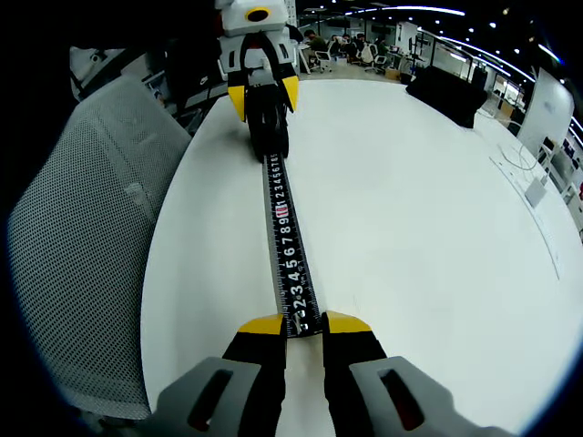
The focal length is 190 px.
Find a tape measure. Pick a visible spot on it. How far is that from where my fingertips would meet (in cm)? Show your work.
Where the fingertips would meet: at (304, 311), depth: about 12.5 cm
Tape measure: at (298, 304), depth: about 12.6 cm
Forward = object depth - fingertip depth = 12.6 - 12.5 = 0.1 cm
Right of the fingertips: about -0.4 cm
Down from the fingertips: about -0.6 cm
Straight-line distance = sqrt(forward^2 + right^2 + down^2) = sqrt(0.1^2 + (-0.4)^2 + (-0.6)^2) = 0.7 cm
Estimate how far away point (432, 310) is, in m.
0.114
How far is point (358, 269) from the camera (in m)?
0.143
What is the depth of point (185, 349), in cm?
11.0
